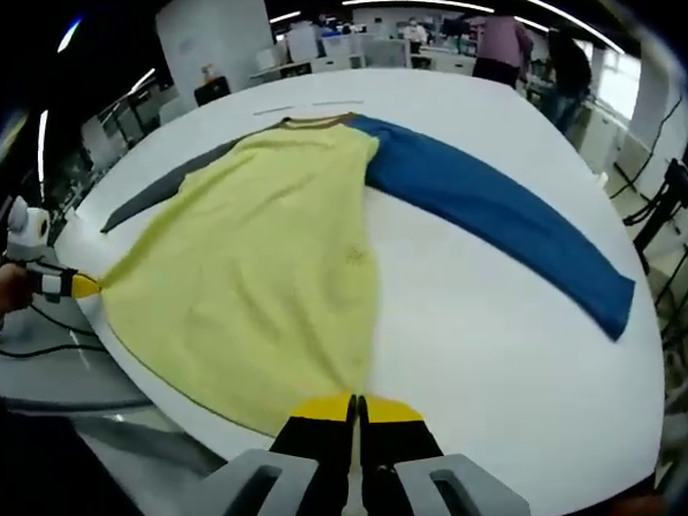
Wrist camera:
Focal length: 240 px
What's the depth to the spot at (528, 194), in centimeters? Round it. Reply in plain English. Looking through the camera, the spot at (528, 194) is about 20 cm away.
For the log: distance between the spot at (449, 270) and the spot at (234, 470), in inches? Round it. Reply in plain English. From the spot at (449, 270) to the spot at (234, 470) it is 7 in.
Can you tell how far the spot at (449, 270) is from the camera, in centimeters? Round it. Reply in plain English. The z-distance from the camera to the spot at (449, 270) is 16 cm.
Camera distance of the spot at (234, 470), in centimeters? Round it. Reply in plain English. The z-distance from the camera to the spot at (234, 470) is 4 cm.
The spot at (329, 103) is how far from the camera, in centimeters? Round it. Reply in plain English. In camera coordinates, the spot at (329, 103) has a depth of 44 cm.
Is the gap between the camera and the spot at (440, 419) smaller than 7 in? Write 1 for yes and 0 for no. 1
